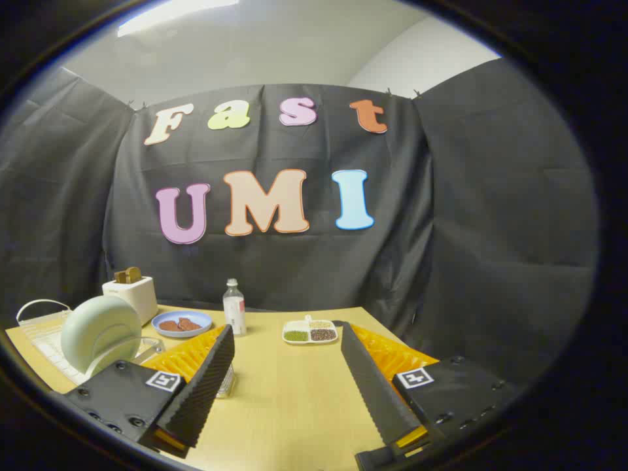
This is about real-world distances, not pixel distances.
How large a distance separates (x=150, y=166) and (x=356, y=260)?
1161 mm

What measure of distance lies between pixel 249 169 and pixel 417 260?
2.876 feet

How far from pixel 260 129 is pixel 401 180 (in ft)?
2.407

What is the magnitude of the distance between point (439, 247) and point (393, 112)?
872 mm

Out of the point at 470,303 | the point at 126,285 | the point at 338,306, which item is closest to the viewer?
the point at 126,285

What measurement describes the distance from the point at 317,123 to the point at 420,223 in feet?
2.463

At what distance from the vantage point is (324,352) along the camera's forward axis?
0.454 m

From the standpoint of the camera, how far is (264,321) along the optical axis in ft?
2.150

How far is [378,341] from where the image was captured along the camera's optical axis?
0.365 ft

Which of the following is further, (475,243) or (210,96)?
(210,96)

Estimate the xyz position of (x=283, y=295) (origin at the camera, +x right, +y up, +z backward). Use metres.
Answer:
(-0.128, -0.297, -0.886)

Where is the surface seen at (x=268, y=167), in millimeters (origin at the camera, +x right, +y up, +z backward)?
(-199, 354, -912)

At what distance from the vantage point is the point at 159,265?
2.710 ft

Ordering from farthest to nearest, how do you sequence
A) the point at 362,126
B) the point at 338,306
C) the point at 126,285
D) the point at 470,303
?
the point at 362,126, the point at 338,306, the point at 470,303, the point at 126,285

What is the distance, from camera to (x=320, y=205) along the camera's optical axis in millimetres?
918

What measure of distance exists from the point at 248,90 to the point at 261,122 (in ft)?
1.118

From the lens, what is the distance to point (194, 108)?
2.914 ft

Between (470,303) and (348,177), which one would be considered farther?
(348,177)

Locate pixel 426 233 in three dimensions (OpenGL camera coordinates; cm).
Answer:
(52.0, 1.7, -88.8)

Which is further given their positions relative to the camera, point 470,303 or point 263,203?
point 263,203

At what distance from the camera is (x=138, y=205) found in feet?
2.655

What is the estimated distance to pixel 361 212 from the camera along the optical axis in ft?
2.974

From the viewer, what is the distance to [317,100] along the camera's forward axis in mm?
972
